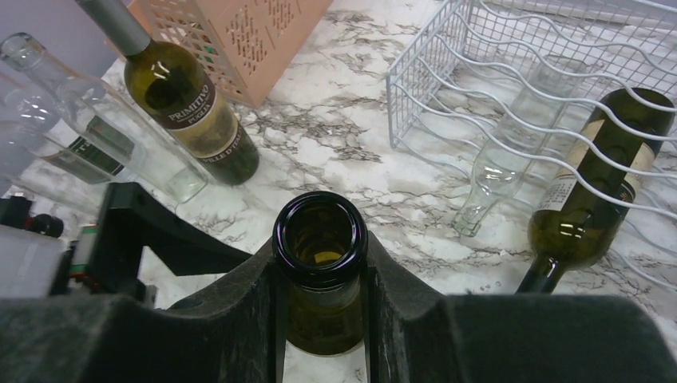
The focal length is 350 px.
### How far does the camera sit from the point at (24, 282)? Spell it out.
One hundred thirty millimetres

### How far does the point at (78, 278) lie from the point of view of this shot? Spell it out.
One hundred seventy-eight millimetres

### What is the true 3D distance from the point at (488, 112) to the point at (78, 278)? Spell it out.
Four hundred eighty-four millimetres

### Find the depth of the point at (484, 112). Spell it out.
Four hundred eighty-one millimetres

